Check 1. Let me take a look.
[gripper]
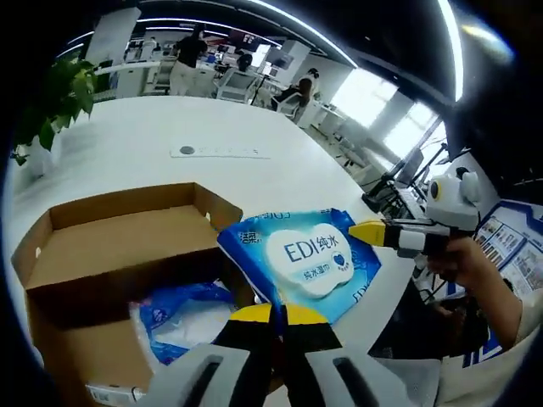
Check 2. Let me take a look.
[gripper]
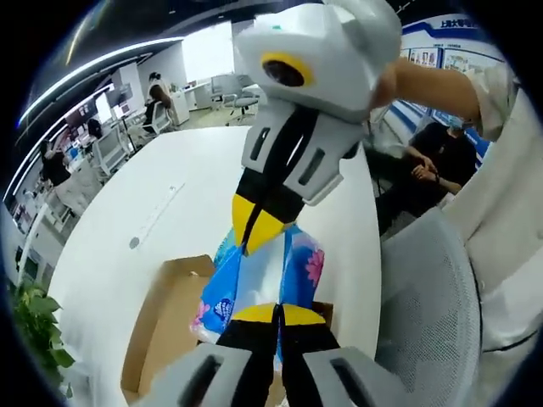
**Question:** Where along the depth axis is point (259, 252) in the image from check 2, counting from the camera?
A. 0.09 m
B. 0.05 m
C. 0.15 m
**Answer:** C

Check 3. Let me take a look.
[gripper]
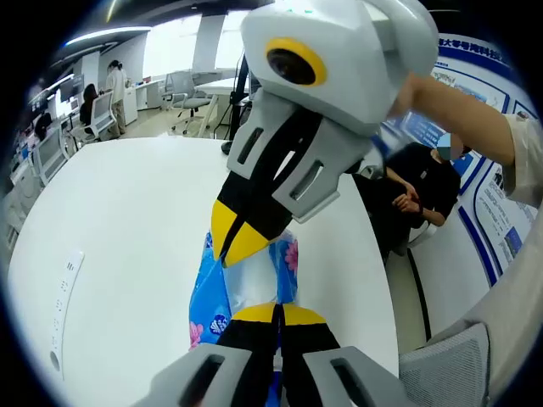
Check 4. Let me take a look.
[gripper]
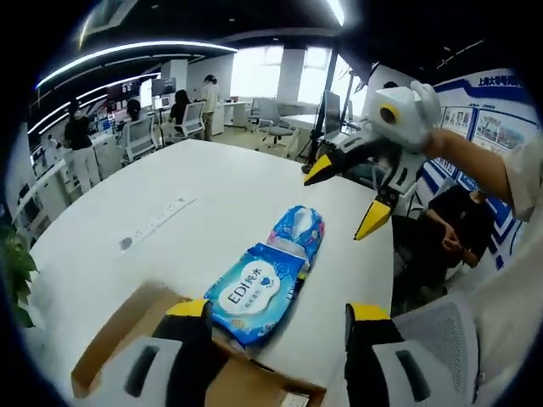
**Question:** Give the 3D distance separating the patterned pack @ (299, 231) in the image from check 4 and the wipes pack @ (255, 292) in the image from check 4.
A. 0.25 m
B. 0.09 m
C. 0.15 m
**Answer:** C

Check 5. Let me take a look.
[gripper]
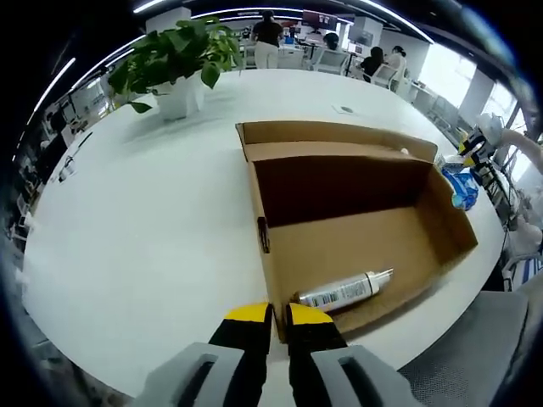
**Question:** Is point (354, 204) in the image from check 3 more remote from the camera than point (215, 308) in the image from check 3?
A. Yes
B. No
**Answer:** A

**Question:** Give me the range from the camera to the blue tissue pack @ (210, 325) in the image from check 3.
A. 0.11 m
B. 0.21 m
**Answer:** A

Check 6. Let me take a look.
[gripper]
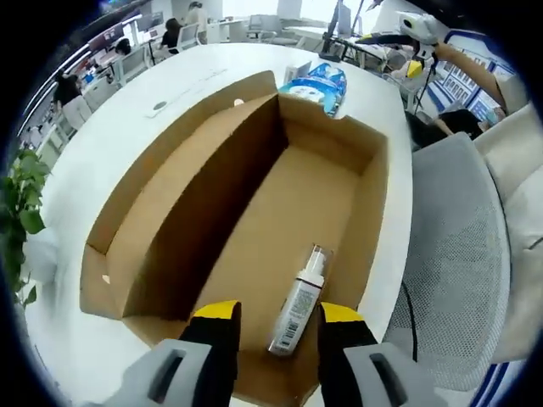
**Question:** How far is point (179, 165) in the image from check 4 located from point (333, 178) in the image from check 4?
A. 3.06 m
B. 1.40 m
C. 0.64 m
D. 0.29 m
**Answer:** C

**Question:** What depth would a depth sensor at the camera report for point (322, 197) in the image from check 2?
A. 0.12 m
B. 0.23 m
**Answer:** A

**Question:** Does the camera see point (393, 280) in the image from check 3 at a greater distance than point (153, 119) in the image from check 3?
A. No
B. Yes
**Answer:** A

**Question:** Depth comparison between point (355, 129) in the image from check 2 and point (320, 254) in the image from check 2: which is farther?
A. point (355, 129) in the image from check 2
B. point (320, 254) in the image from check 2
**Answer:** B

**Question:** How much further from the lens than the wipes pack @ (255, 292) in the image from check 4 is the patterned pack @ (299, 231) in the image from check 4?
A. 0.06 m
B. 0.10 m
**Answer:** B

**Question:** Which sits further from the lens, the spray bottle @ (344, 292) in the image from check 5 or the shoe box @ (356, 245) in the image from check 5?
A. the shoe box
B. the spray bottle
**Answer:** A

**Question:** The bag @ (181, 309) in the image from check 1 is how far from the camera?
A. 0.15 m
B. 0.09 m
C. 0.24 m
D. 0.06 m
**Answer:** A

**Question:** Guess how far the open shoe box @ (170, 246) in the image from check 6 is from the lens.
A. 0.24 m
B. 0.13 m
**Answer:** B

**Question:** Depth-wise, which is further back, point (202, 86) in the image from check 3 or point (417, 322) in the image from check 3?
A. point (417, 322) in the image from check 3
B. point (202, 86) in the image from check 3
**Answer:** B

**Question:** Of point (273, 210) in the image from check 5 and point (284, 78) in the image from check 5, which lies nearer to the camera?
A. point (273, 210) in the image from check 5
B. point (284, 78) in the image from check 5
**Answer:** A

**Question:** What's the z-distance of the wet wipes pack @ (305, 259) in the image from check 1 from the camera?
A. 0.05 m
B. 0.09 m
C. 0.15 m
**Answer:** C

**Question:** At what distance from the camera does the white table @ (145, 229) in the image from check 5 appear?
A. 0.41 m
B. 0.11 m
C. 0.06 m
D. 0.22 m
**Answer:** D

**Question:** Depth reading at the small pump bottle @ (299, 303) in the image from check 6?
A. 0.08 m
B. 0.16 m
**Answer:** B

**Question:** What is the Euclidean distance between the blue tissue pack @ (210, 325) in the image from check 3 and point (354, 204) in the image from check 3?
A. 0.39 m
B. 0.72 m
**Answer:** A

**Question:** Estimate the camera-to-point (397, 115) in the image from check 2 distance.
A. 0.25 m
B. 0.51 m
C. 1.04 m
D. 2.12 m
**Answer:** D

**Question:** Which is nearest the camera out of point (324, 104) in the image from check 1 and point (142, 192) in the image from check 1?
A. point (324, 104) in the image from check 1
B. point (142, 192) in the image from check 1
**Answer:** B

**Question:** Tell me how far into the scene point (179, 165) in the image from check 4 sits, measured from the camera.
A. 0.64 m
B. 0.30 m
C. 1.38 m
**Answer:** A

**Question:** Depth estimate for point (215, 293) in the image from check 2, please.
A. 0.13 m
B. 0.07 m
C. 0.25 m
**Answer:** A

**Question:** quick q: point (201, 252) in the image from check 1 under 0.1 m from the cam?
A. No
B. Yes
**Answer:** A

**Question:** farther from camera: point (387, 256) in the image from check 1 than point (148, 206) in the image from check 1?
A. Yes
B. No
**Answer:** A

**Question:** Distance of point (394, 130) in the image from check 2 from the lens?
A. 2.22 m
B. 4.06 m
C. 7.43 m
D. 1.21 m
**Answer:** A

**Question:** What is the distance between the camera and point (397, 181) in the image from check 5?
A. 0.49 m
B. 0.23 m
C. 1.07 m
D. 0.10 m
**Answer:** B

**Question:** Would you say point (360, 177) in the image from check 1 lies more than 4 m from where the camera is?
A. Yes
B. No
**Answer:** B

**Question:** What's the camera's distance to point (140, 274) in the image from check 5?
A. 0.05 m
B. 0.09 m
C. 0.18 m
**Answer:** C

